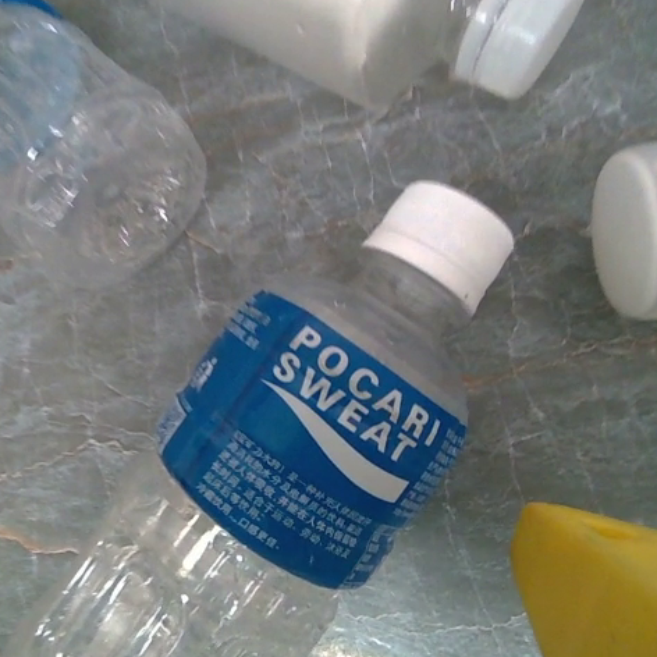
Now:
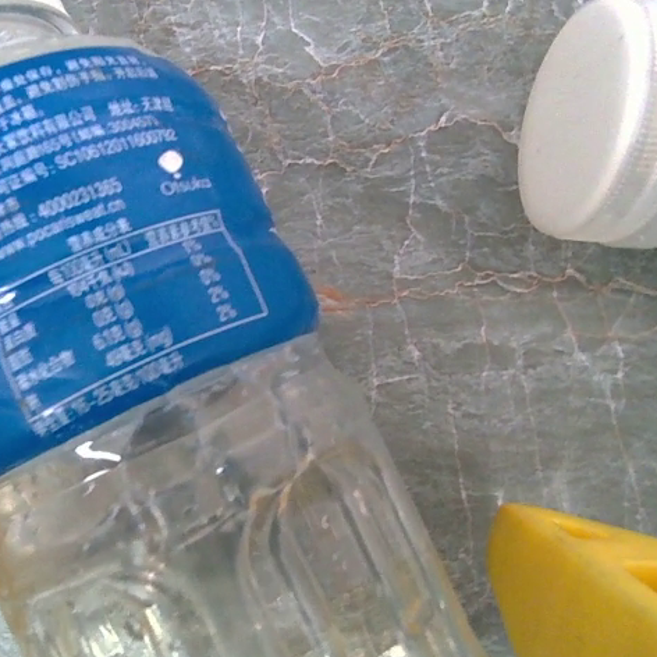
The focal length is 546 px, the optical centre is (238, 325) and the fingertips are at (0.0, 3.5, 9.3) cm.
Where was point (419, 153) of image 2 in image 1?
[512, 258]
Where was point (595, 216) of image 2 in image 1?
[655, 306]
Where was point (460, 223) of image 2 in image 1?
[557, 307]
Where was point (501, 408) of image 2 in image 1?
[625, 451]
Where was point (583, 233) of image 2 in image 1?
[651, 315]
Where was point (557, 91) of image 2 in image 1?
[609, 213]
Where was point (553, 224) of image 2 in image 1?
[629, 311]
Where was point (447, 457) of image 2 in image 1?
[584, 495]
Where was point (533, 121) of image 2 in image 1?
[598, 230]
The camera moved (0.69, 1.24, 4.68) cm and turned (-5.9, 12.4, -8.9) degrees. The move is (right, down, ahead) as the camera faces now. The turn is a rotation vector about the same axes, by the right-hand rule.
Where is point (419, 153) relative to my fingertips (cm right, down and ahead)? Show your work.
Same point in image 1: (512, 258)
Lens distortion: small
Corrected for the turn = (512, 258) rotated by (5.9, -12.4, 8.9) degrees = (390, 240)
Disparity in y = 240 - 153 = 87 px
Pixels from centre = 240 - 325 = -85 px
Depth = (focal length * move down - pixels from centre * move ahead) / disparity = (546 * 1.24 - (-85) * 4.68) / 87 = (677.04 - (-397.8)) / 87 = 1074.84 / 87 = 12.4 cm
Right of the camera = (x - centre x) * depth / focal length = (419 - 238) * 12.4 / 546 = 4.1 cm
Down from the camera = (y - centre y) * depth / focal length = (153 - 325) * 12.4 / 546 = -3.9 cm
Offset = (right, down, depth) - fingertips = (4.1, -3.9, 12.4) - (0.0, 3.5, 9.3) = (4.1, -7.4, 3.1) cm
Would the fingertips close on that exact spot? no
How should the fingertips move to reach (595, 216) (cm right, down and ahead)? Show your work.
Same point in image 1: (655, 306)
Lens distortion: small
Corrected for the turn = (655, 306) rotated by (5.9, -12.4, 8.9) degrees = (496, 304)
Disparity in x = 496 - 595 = -99 px
Pixels from centre = 496 - 238 = 258 px
Depth = (focal length * move right - pixels from centre * move ahead) / disparity = (546 * 0.69 - 258 * 4.68) / (-99) = (376.74 - 1207.44) / (-99) = -830.7 / (-99) = 8.4 cm
Right of the camera = (x - centre x) * depth / focal length = (595 - 238) * 8.4 / 546 = 5.5 cm
Down from the camera = (y - centre y) * depth / focal length = (216 - 325) * 8.4 / 546 = -1.7 cm
Offset = (right, down, depth) - fingertips = (5.5, -1.7, 8.4) - (0.0, 3.5, 9.3) = (5.5, -5.2, -0.9) cm
Would the fingertips close on that exact spot? no
